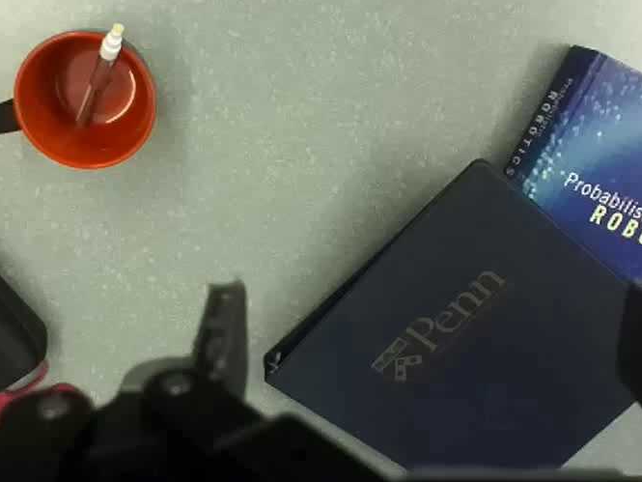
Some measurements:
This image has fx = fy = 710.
From where the picture was taken, pixel (574, 274) is about 56.0cm away.
Weighing pixel (281, 44) against the marker seen at (97, 80) for camera distance, the nearer is the marker seen at (97, 80).
Measured from the camera, the closer of pixel (363, 179) and the mug cup seen at (51, 127) is the mug cup seen at (51, 127).
Pixel (467, 366) has a depth from the camera of 59.2cm.
The range from the camera to the counter seen at (291, 47) is 54.2cm.
